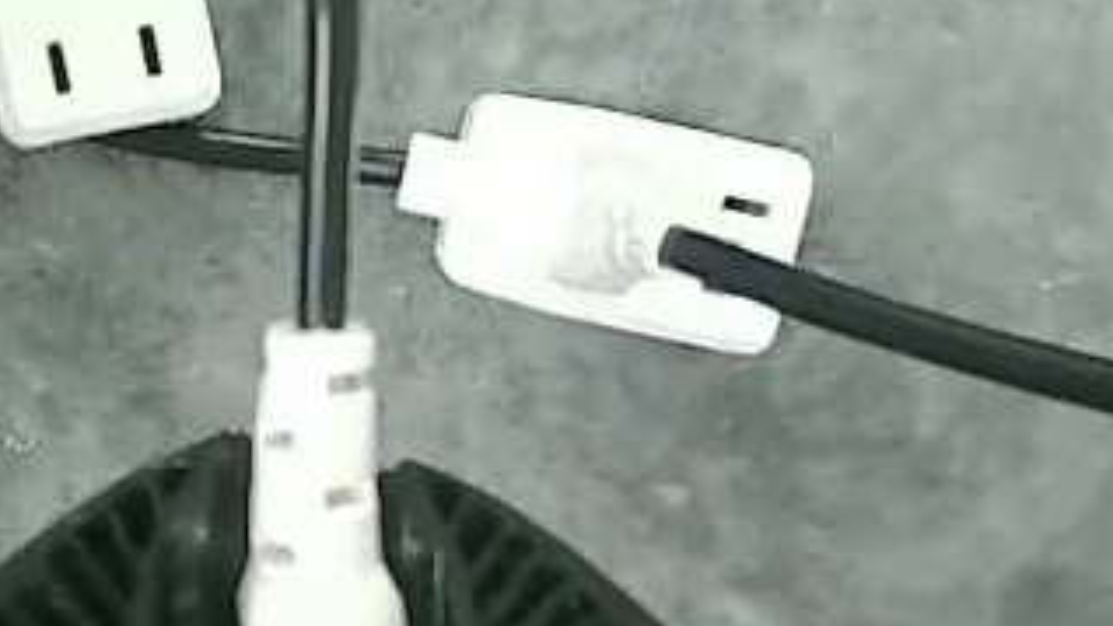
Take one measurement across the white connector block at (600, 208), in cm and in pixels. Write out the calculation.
Physical span ≈ 3.0 cm
Endpoints: (575, 321), (622, 113)
Span in pixels = √((622 − 575)² + (321 − 113)²) = 213 px
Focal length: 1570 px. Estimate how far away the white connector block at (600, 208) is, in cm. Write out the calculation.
Distance from the camera = focal length × physical span / span in pixels = 1570 × 3.0 / 213 = 22.1 cm
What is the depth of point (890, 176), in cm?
24.4
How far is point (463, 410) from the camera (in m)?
0.24
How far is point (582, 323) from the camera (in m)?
0.24
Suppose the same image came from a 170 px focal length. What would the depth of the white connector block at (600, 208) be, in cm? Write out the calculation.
Distance from the camera = focal length × physical span / span in pixels = 170 × 3.0 / 213 = 2.4 cm
